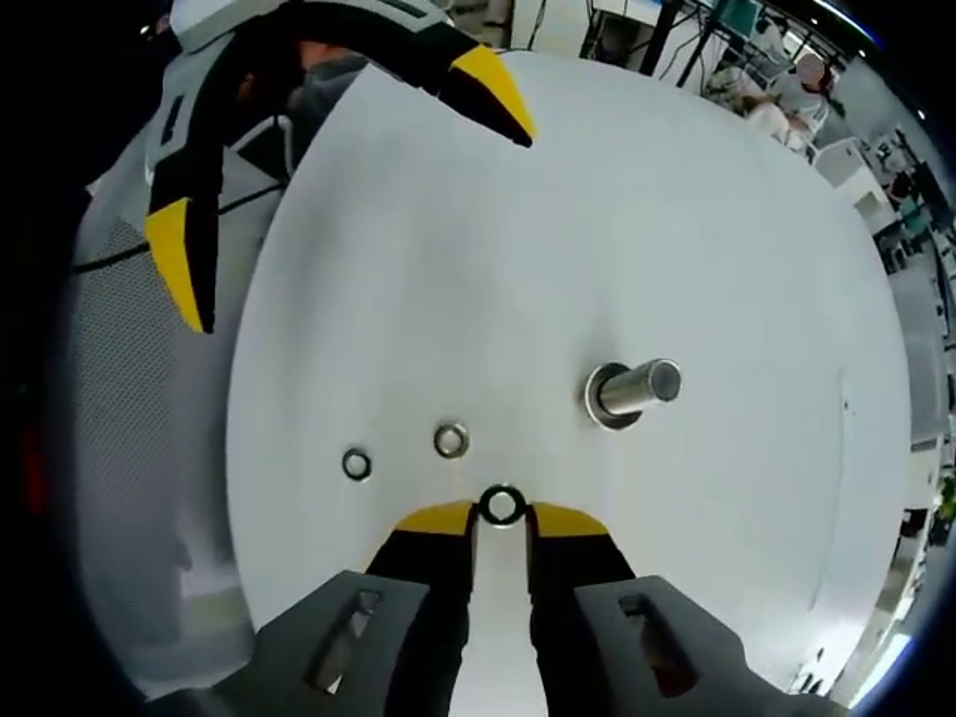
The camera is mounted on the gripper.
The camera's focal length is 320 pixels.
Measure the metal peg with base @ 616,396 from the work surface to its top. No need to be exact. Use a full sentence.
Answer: In this pose, the height of the metal peg with base @ 616,396 is 7 cm.
